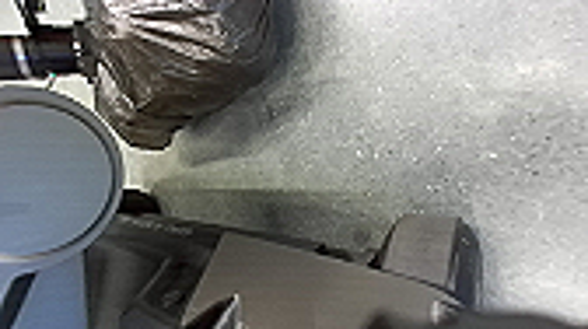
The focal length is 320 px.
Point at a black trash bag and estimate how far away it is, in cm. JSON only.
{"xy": [183, 50], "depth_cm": 34.1}
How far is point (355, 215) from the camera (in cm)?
40.7
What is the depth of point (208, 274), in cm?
25.4
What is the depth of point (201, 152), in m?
0.556
